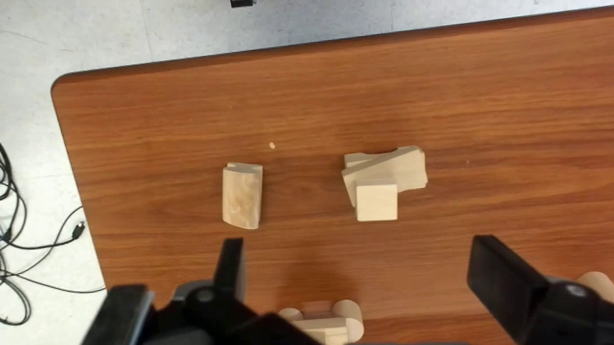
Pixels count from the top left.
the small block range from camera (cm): 33.9
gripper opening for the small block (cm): 3.3
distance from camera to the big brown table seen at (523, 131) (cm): 35.9
